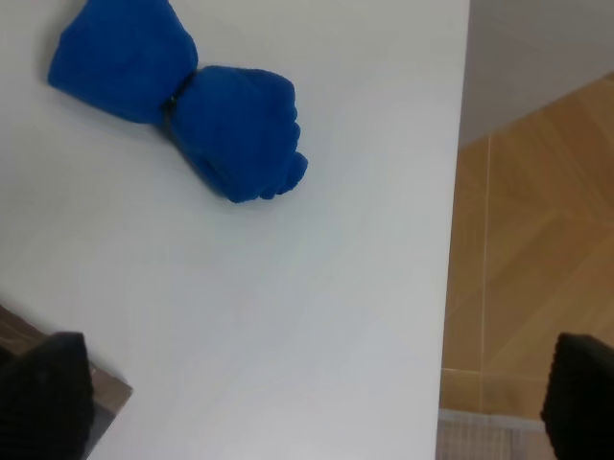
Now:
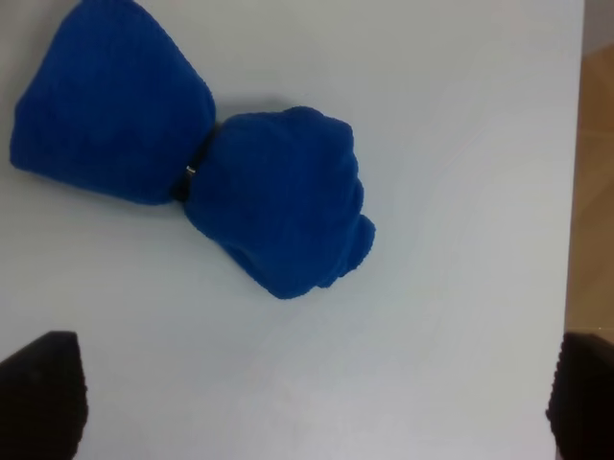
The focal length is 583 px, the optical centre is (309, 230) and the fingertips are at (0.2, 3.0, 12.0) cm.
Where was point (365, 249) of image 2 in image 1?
[299, 175]
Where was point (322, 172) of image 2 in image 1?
[272, 110]
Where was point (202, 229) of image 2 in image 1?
[181, 141]
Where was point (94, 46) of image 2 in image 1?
[120, 2]
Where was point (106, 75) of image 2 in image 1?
[126, 20]
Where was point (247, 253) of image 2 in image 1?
[211, 162]
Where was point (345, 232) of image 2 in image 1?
[285, 155]
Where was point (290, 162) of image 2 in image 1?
[250, 98]
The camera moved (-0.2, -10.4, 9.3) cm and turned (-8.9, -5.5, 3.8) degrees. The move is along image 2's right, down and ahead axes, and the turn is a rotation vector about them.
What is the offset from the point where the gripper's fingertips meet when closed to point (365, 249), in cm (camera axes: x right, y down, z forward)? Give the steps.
In image 1: (299, 175)
Lens distortion: small
With the camera's turn undone = (299, 175) rotated by (8.9, 5.5, -3.8) degrees = (349, 80)
Disparity in y = 80 - 249 = -169 px
Pixels from centre = 80 - 230 = -150 px
Depth = (focal length · move down - pixels from centre · move ahead) / disparity = (583 · (-10.4) - (-150) · 9.3) / (-169) = (-6063.2 - (-1395)) / (-169) = -4668.2 / (-169) = 27.6 cm
Right of the camera = (x - centre x) · depth / focal length = (365 - 309) · 27.6 / 583 = 2.7 cm
Down from the camera = (y - centre y) · depth / focal length = (249 - 230) · 27.6 / 583 = 0.9 cm
From the fingertips = (right, down, depth) - fingertips = (2.7, 0.9, 27.6) - (0.2, 3.0, 12.0) = (2.5, -2.1, 15.6) cm
Between the fingers? no
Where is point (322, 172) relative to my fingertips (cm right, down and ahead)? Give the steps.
In image 1: (272, 110)
Lens distortion: small
With the camera's turn undone = (272, 110) rotated by (8.9, 5.5, -3.8) degrees = (316, 13)
Disparity in y = 13 - 172 = -159 px
Pixels from centre = 13 - 230 = -217 px
Depth = (focal length · move down - pixels from centre · move ahead) / disparity = (583 · (-10.4) - (-217) · 9.3) / (-159) = (-6063.2 - (-2018.1)) / (-159) = -4045.1 / (-159) = 25.4 cm
Right of the camera = (x - centre x) · depth / focal length = (322 - 309) · 25.4 / 583 = 0.6 cm
Down from the camera = (y - centre y) · depth / focal length = (172 - 230) · 25.4 / 583 = -2.5 cm
From the fingertips = (right, down, depth) - fingertips = (0.6, -2.5, 25.4) - (0.2, 3.0, 12.0) = (0.4, -5.5, 13.4) cm
Between the fingers? no
